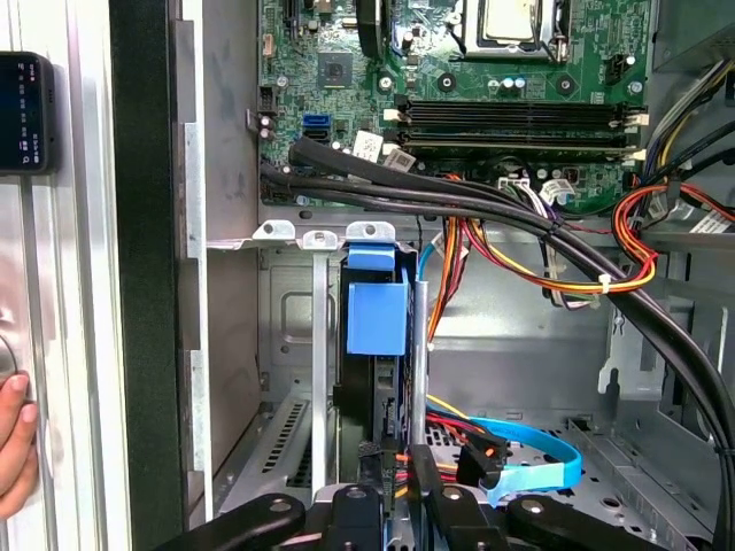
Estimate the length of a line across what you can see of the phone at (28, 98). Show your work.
Physical span ≈ 7.8 cm
Edges: (28, 53), (28, 173)
Span in the image = 173 - 53 = 120 px
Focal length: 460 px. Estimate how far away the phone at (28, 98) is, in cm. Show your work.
Depth = focal length × physical span / span in the image = 460 × 7.8 / 120 = 29.9 cm
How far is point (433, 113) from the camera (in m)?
0.28
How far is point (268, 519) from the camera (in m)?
0.10
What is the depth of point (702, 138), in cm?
29.2
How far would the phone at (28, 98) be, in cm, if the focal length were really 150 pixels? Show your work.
Depth = focal length × physical span / span in the image = 150 × 7.8 / 120 = 9.8 cm
